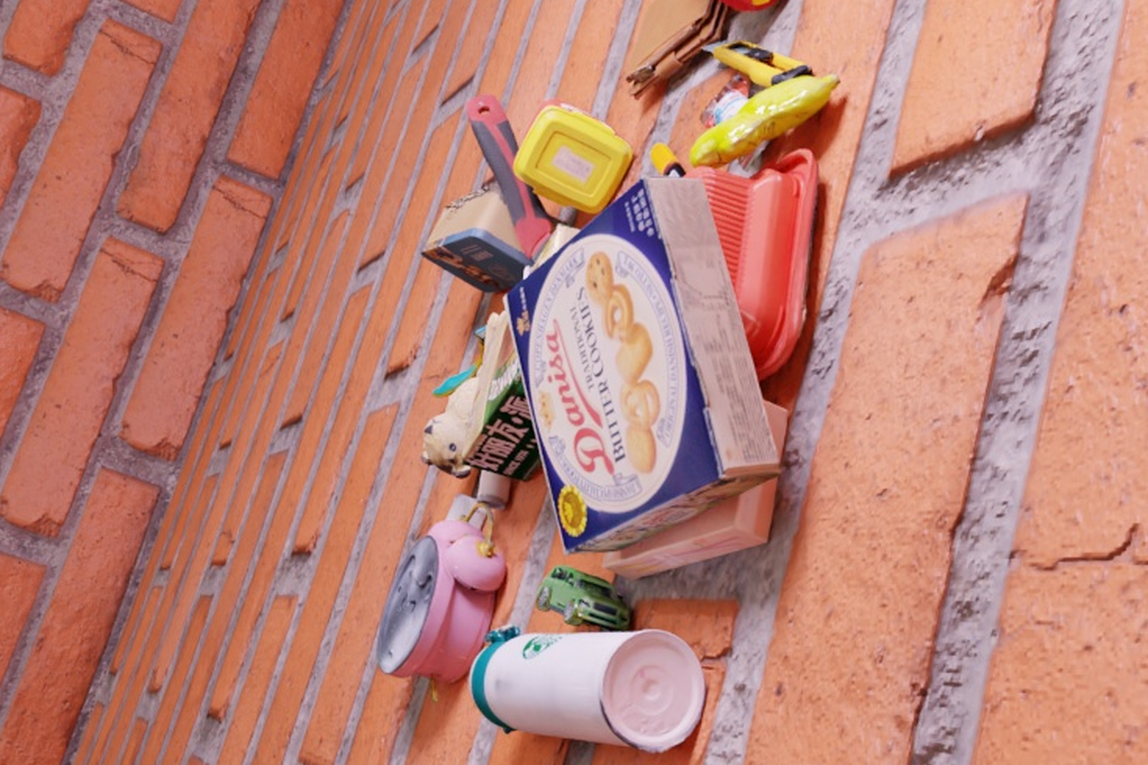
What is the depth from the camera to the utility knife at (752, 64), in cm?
105.7
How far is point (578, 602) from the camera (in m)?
0.93
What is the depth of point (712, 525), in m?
0.88
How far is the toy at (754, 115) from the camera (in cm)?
94.5
